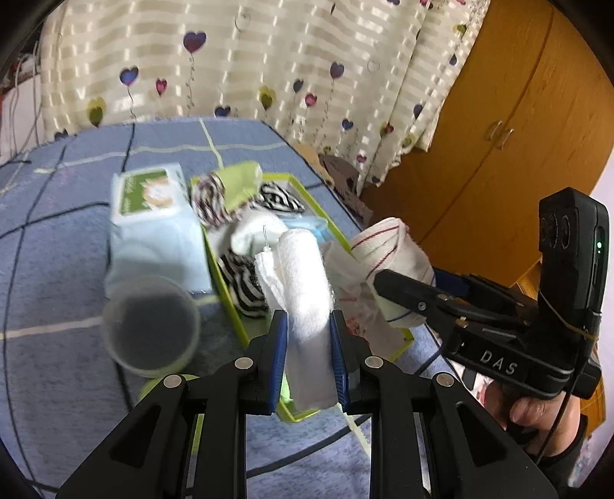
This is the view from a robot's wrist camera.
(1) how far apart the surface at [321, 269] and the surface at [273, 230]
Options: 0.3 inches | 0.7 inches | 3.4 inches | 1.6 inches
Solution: 3.4 inches
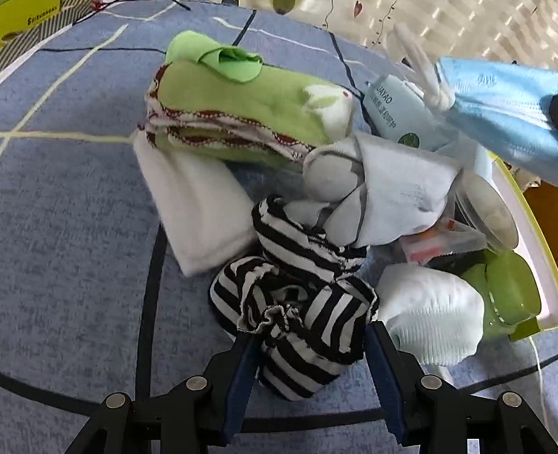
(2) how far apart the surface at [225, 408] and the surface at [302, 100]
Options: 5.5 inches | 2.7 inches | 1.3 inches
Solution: 5.5 inches
